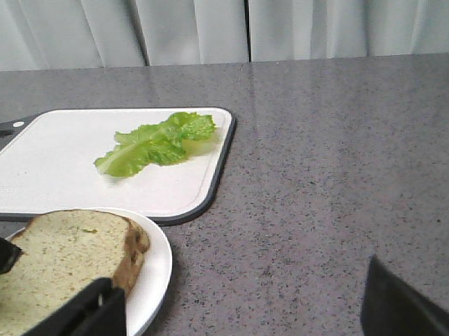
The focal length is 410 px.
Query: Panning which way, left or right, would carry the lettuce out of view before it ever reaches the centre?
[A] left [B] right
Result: B
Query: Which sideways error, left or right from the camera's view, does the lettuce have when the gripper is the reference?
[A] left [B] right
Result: A
